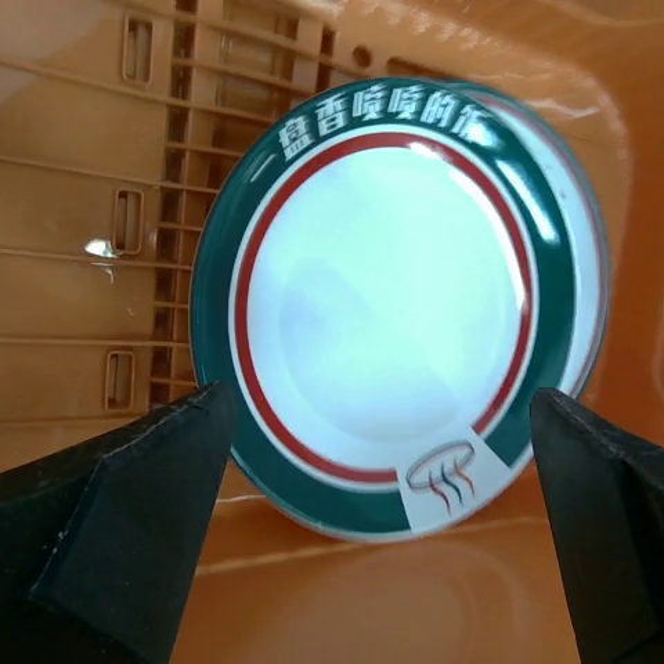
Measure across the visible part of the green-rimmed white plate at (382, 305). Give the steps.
Actual span ≈ 17.4 cm
Edges: (400, 78), (400, 538)
Apparent span = 538 − 78 = 460 px
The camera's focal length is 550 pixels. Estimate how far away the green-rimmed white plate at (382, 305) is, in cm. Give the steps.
Depth = focal length × actual span ÷ apparent span = 550 × 17.4 ÷ 460 = 20.8 cm
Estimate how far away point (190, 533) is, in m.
0.122
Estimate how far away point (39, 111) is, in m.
0.189
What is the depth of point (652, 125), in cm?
29.7
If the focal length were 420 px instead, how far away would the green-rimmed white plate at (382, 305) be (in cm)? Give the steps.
Depth = focal length × actual span ÷ apparent span = 420 × 17.4 ÷ 460 = 15.9 cm
